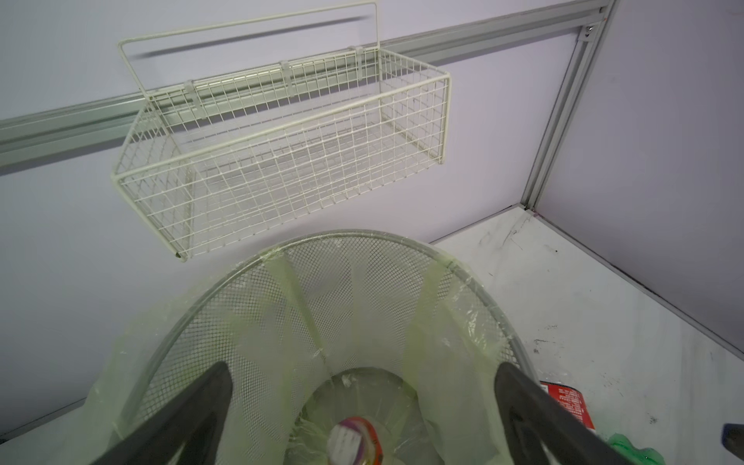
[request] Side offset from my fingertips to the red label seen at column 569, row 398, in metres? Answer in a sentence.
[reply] The side offset from the fingertips to the red label seen at column 569, row 398 works out to 0.269m right.
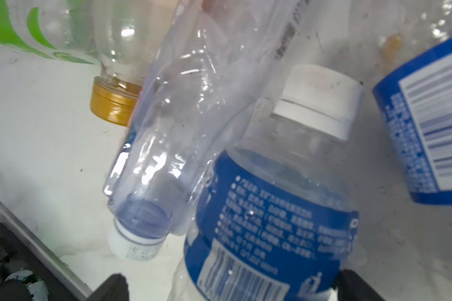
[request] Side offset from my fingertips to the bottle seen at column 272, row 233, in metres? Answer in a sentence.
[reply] The side offset from the fingertips to the bottle seen at column 272, row 233 works out to 0.014m right.
